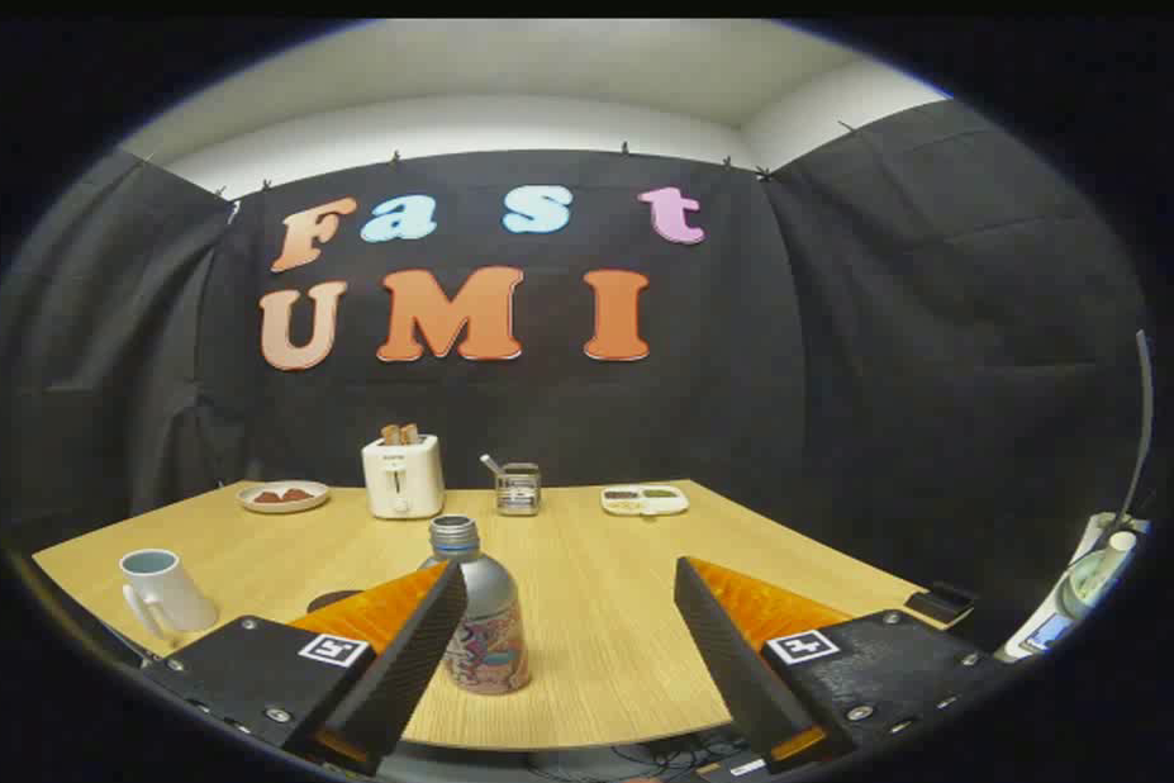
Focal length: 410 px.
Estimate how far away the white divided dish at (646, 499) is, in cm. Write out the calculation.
Physical size ~ 16.8 cm
Opposite edges: (600, 500), (688, 500)
Size in pixels = 688 - 600 = 88 px
Depth = focal length * physical size / size in pixels = 410 * 16.8 / 88 = 78.3 cm
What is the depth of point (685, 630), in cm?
32.4
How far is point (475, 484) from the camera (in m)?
1.009
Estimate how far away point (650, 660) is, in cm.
27.9
